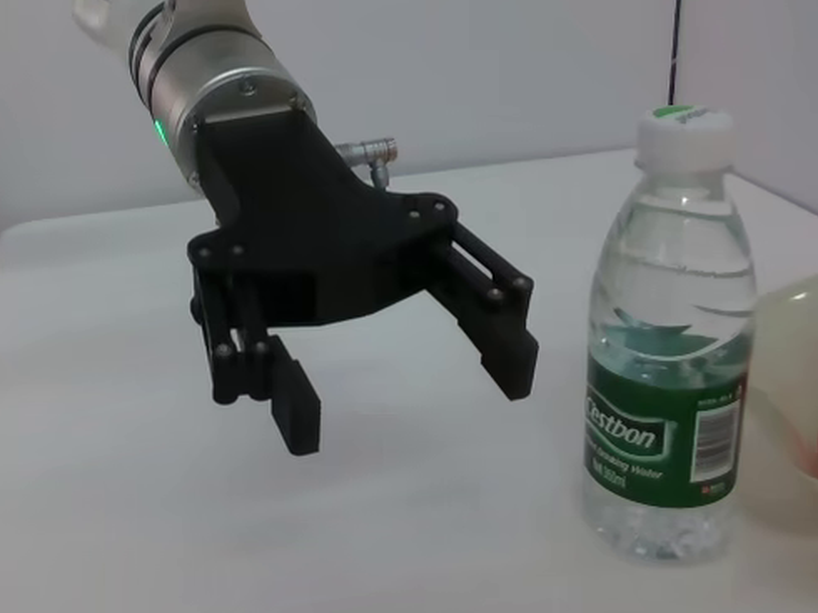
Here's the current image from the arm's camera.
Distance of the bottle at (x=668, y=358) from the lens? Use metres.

about 0.373 m

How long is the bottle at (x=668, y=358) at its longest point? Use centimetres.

about 17.8 cm

